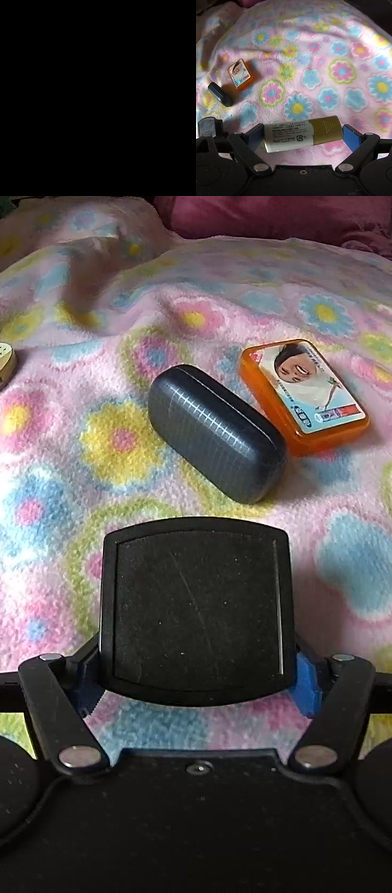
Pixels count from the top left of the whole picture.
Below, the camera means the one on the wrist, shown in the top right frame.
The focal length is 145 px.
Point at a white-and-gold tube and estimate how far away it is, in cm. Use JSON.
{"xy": [303, 134], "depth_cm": 12.6}
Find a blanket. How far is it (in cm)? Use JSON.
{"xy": [339, 79], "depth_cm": 32.5}
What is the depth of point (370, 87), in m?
0.290
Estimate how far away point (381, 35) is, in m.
0.348
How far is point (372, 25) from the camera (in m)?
0.443
